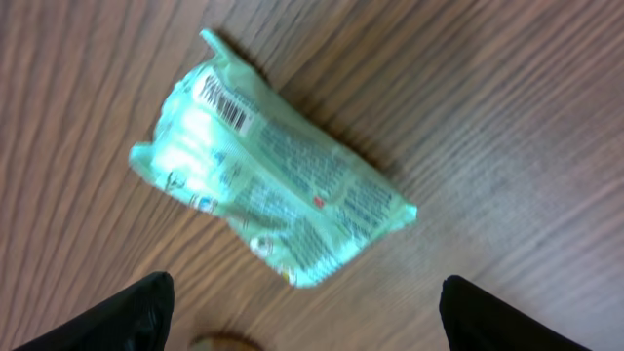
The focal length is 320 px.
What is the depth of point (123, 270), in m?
0.21
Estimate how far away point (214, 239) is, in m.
0.20
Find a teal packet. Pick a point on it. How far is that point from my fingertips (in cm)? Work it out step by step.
Where the fingertips would meet: at (308, 290), depth ≈ 9.5 cm
Teal packet: at (237, 157), depth ≈ 14.3 cm
Ahead = object depth - fingertip depth = 14.3 - 9.5 = 4.8 cm
Right of the fingertips ≈ -3.2 cm
Down from the fingertips ≈ -4.2 cm
Distance = sqrt(ahead^2 + right^2 + down^2) = sqrt(4.8^2 + (-3.2)^2 + (-4.2)^2) = 7.1 cm
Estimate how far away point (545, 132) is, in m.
0.15
